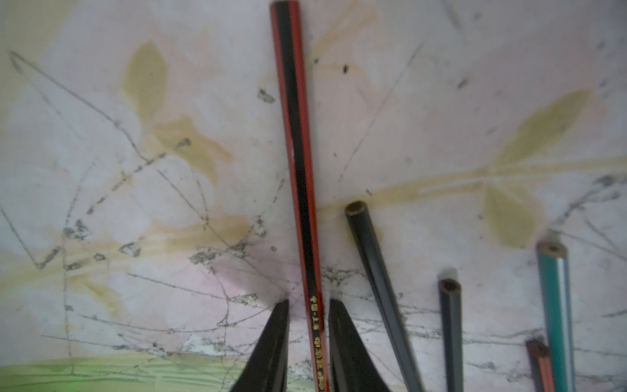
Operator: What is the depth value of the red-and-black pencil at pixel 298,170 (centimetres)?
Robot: About 6.8 cm from the camera.
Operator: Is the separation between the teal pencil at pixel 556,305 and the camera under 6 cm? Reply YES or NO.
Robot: NO
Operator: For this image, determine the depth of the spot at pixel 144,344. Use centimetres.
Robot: Maybe 10.9 cm.
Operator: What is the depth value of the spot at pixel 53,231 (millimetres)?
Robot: 84 mm.
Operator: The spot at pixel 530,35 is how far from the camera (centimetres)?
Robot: 5.5 cm, roughly.
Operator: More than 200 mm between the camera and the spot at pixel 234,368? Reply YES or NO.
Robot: NO
